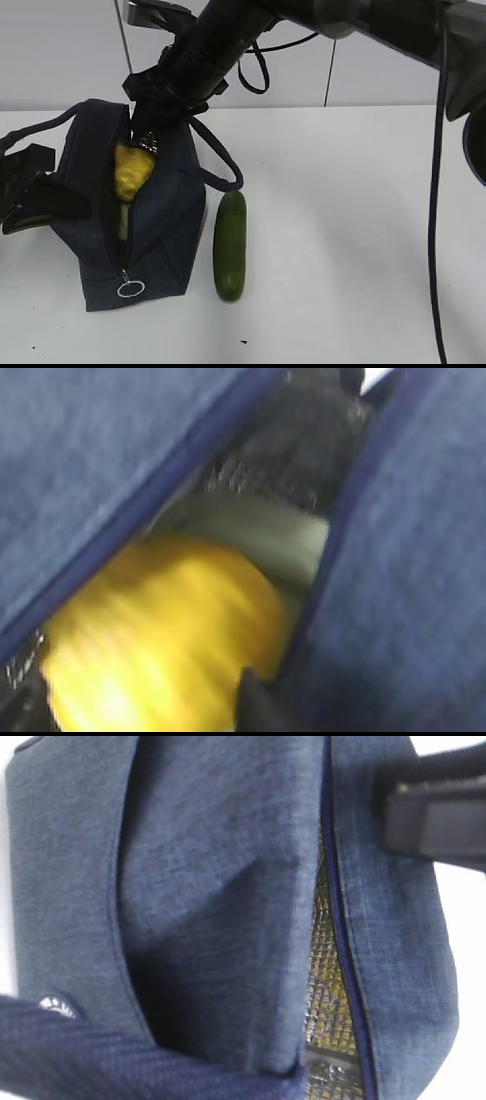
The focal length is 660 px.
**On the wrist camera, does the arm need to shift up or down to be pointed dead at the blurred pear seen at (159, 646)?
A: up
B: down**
A

